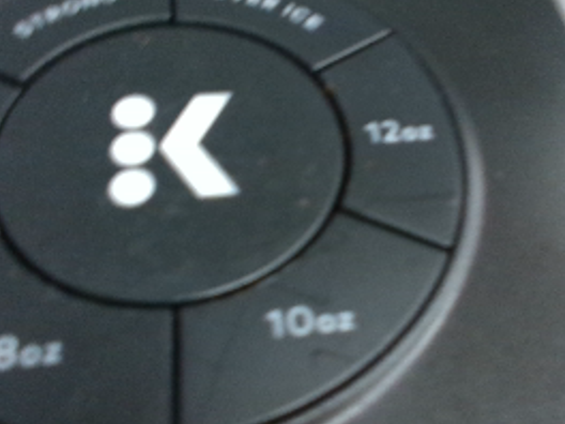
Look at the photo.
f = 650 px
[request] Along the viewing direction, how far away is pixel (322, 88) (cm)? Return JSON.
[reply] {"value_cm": 8.0}
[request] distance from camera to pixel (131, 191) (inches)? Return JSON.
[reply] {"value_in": 2.8}
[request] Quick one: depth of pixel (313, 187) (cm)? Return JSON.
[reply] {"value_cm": 7.2}
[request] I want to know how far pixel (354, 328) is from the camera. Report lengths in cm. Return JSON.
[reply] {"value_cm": 6.4}
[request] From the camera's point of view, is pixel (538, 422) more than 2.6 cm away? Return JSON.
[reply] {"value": true}
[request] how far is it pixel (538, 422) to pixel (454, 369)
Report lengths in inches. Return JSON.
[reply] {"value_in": 0.3}
